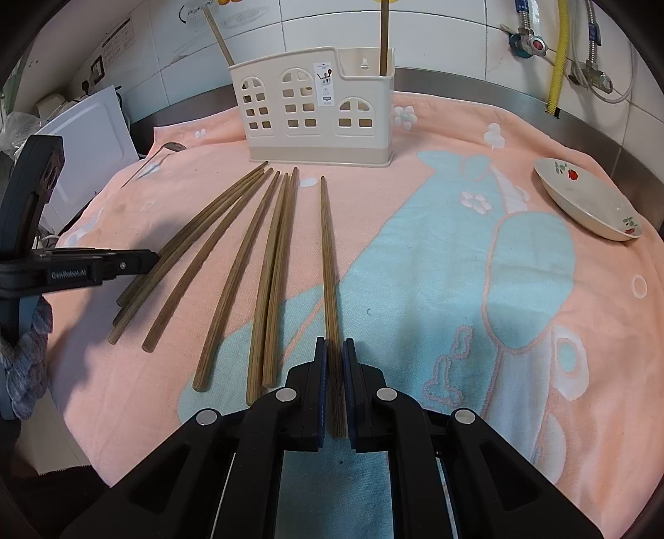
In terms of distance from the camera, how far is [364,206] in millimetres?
215

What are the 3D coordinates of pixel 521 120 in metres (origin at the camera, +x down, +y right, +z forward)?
(-0.248, 0.291, 0.249)

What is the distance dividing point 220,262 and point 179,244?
5.9 cm

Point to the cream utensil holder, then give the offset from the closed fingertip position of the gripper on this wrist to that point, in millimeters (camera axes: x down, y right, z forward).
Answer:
(315,112), offset (-222, -19, 104)

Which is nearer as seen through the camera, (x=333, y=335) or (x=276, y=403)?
(x=276, y=403)

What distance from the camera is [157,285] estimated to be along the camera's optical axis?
0.568 feet

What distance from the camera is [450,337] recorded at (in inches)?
5.03

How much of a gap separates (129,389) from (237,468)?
5.20 inches

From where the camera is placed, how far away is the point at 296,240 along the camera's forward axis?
0.632 feet

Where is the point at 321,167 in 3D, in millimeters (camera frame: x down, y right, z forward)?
(-134, -12, 277)

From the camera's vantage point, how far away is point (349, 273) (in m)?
0.166

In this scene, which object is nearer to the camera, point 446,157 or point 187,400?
point 187,400

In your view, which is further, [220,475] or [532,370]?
[532,370]

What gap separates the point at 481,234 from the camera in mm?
182

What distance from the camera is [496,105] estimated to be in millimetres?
258

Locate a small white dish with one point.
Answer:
(589,207)

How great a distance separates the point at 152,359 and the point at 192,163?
1.179 feet

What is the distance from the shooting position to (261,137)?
0.923 ft

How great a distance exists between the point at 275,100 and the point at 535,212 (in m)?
0.314
